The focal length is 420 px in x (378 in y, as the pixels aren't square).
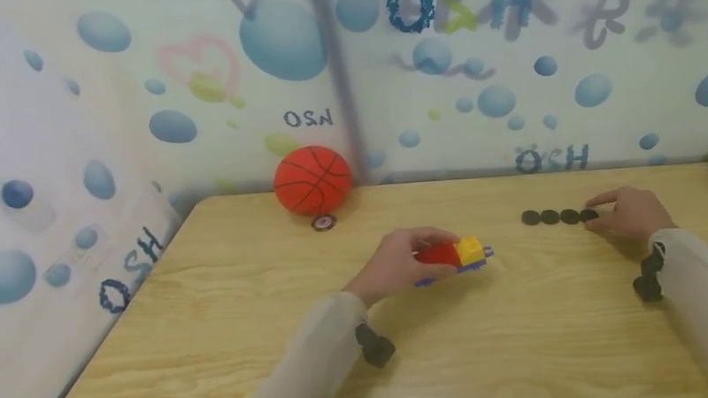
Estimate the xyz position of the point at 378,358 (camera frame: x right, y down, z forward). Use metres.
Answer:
(0.029, 0.191, 0.484)

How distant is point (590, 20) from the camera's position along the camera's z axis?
511mm

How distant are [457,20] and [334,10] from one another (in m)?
0.170

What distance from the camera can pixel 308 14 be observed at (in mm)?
544

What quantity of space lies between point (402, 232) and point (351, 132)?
0.815 feet

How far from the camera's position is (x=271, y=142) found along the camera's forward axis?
73.7 centimetres

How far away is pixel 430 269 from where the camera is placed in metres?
0.501

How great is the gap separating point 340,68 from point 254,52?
0.121m

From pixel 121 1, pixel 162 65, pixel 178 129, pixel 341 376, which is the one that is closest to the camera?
pixel 341 376

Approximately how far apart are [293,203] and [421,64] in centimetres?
30.6

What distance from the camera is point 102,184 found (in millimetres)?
615

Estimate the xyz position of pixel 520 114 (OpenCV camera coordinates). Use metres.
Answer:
(0.263, -0.147, 0.624)

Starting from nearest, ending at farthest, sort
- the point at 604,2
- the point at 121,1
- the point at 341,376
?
the point at 341,376, the point at 604,2, the point at 121,1

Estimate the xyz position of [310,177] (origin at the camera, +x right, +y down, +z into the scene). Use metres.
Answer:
(-0.063, -0.036, 0.645)

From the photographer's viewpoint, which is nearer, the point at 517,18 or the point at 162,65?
the point at 517,18

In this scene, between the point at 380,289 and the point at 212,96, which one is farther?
the point at 212,96

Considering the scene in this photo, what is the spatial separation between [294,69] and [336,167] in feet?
0.569

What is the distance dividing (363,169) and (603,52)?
432 mm

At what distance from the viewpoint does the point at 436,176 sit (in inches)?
29.12

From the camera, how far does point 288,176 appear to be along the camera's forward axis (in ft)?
2.159

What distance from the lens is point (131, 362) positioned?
575 mm

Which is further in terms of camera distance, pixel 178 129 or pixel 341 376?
pixel 178 129

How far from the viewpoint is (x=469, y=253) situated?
51.2 centimetres
